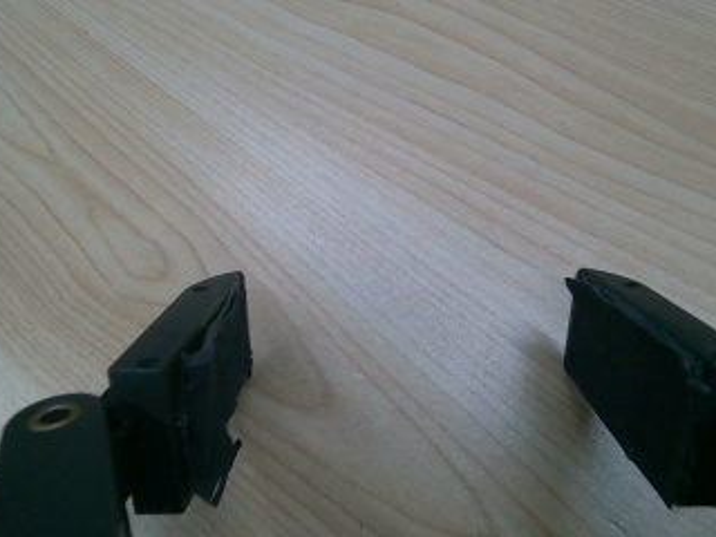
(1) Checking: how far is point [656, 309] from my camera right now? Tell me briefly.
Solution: 0.074 m.
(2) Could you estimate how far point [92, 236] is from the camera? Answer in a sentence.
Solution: I'd estimate 0.126 m.
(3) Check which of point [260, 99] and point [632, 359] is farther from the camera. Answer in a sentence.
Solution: My answer is point [260, 99].
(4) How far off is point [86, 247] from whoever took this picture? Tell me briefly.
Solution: Roughly 0.125 m from the viewpoint.
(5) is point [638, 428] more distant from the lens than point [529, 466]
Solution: no
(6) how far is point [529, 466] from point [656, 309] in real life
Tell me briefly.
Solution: Somewhere around 0.044 m.
